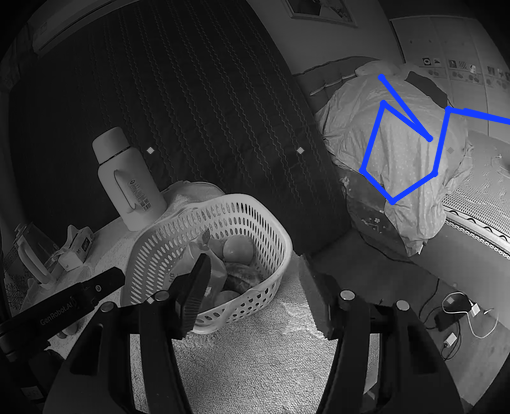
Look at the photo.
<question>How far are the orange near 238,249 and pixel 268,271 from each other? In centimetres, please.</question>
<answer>4.4cm.</answer>
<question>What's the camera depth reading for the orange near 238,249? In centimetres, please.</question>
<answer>22.6cm.</answer>
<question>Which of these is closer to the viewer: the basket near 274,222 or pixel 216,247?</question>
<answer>The basket near 274,222.</answer>
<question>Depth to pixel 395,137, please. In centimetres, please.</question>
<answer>64.4cm.</answer>
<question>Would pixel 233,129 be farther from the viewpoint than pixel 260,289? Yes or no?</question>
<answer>Yes.</answer>
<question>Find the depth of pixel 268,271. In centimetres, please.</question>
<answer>20.5cm.</answer>
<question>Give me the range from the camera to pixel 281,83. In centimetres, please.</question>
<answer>89.3cm.</answer>
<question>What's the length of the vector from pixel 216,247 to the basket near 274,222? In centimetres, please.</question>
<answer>8.8cm.</answer>
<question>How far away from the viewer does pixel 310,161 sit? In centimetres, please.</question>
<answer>99.0cm.</answer>
